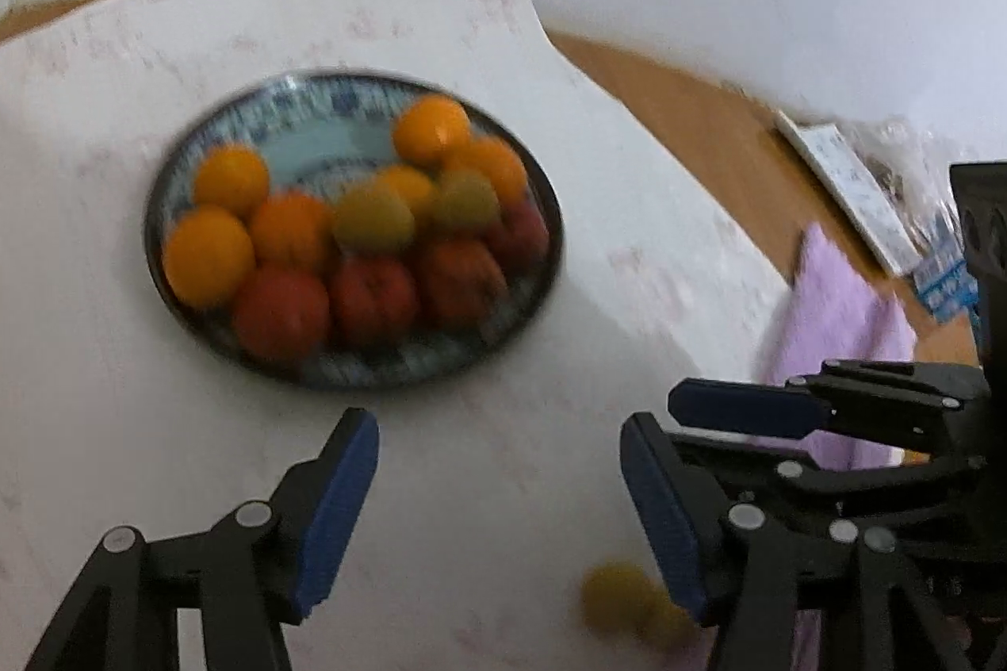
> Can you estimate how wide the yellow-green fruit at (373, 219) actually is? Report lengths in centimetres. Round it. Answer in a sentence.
The true width of the yellow-green fruit at (373, 219) is 3 centimetres.
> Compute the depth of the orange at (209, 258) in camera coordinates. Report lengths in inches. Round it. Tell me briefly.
The depth of the orange at (209, 258) is 5 inches.
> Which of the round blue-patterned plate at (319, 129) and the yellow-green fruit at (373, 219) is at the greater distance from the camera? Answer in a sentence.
Comparing how far the round blue-patterned plate at (319, 129) and the yellow-green fruit at (373, 219) are from the camera, the farther is the round blue-patterned plate.
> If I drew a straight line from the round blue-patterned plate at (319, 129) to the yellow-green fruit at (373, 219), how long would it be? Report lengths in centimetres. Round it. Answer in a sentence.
A straight line from the round blue-patterned plate at (319, 129) to the yellow-green fruit at (373, 219) would be 10 centimetres long.
